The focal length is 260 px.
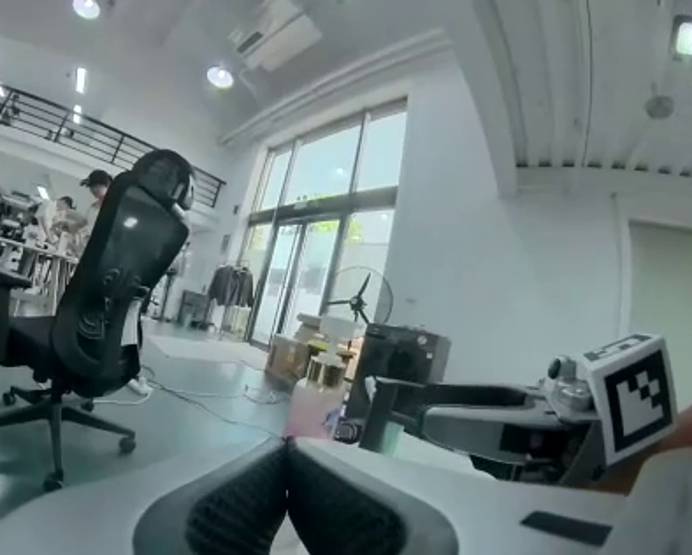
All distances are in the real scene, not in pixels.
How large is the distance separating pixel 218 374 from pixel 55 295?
165.2 cm

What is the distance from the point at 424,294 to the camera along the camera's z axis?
9.909 feet

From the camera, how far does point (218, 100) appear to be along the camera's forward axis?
5.59 metres

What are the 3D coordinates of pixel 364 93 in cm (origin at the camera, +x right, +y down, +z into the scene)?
(43.6, -321.4, 434.0)

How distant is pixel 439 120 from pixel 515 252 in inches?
81.21

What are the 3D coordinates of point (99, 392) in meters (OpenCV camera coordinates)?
(-0.778, 0.362, 0.571)

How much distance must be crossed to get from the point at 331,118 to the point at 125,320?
5541 mm

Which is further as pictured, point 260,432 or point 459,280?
point 459,280

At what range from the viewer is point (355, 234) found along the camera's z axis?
4187 mm

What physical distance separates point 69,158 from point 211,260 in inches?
148.39

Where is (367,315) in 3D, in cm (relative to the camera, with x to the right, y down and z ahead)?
(28.8, 48.0, 343.6)

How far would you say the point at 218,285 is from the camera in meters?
4.80

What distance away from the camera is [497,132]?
6.520 feet

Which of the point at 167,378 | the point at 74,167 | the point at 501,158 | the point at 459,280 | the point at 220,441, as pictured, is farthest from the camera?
the point at 74,167

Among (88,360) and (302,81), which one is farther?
(302,81)

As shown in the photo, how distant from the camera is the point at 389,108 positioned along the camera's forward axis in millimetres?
4435

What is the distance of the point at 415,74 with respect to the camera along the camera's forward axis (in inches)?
152.34

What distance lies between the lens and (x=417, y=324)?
2966 millimetres

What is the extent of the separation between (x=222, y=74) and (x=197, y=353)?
17.612 ft

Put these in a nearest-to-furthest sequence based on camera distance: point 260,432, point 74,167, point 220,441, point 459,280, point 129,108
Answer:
point 220,441 → point 260,432 → point 459,280 → point 74,167 → point 129,108

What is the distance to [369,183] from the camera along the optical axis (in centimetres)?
425.2

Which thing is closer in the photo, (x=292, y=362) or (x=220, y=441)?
(x=220, y=441)

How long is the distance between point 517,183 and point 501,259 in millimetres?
768
